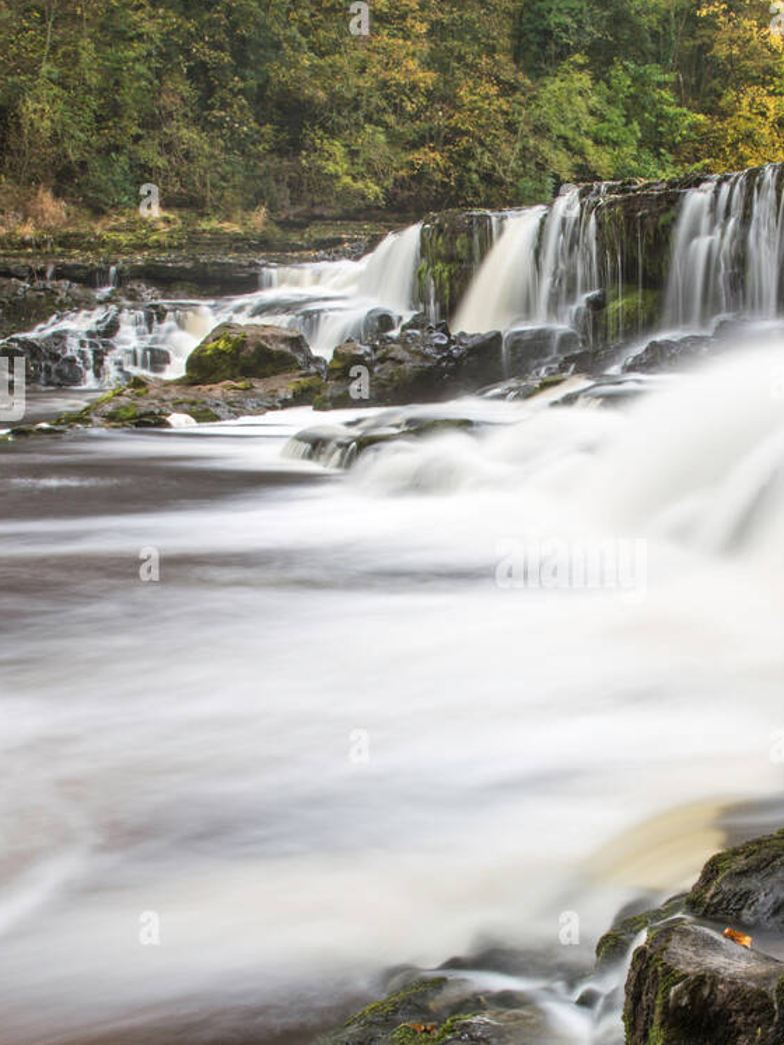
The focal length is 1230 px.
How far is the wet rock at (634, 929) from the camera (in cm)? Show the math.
Edge pixels: (595, 960), (683, 894)
Real size ~ 30.7 cm
Size in pixels = sqrt((683 - 595)**2 + (960 - 894)**2) = 110 px
Distance from the camera = focal length * real size / size in pixels = 1230 * 30.7 / 110 = 343.3 cm
